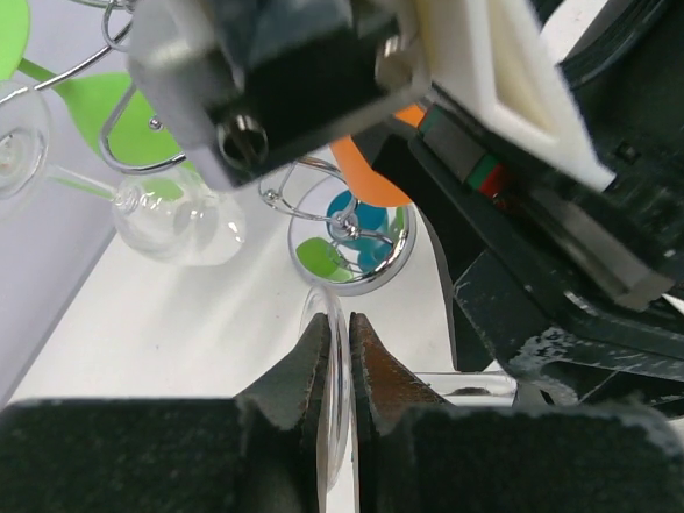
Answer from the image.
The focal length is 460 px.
If I'm looking through this camera, how far away is the spot at pixel (384, 283)?
A. 48 cm
B. 15 cm
C. 27 cm
A. 48 cm
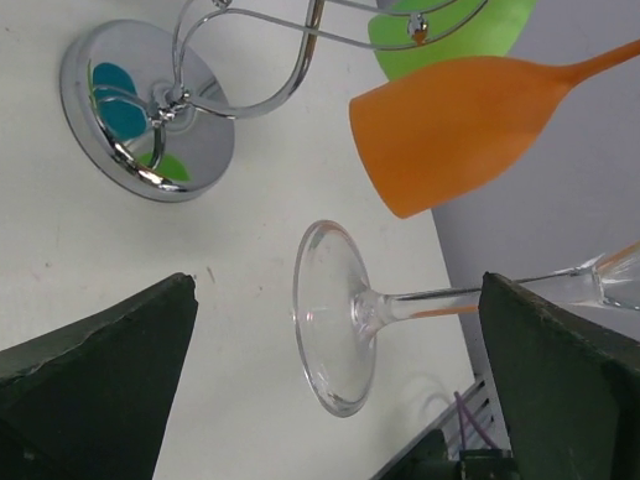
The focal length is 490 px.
If I'm looking through this camera, how far away is the spot at pixel (51, 170)?
A. 22 cm
B. 16 cm
C. 32 cm
D. 11 cm
C. 32 cm
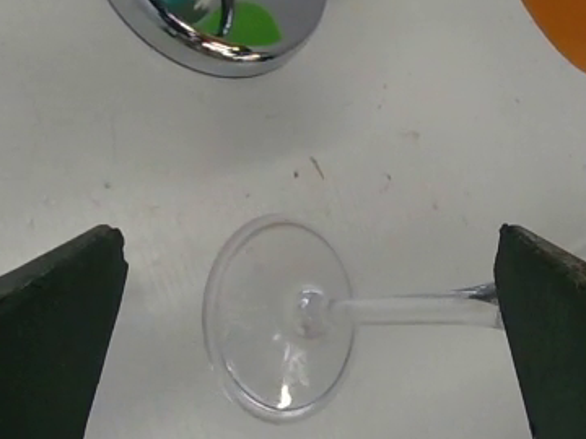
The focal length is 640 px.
If I'm looking through this camera, how far away is the spot at pixel (388, 129)?
A. 17 cm
B. 27 cm
C. 65 cm
D. 42 cm
D. 42 cm
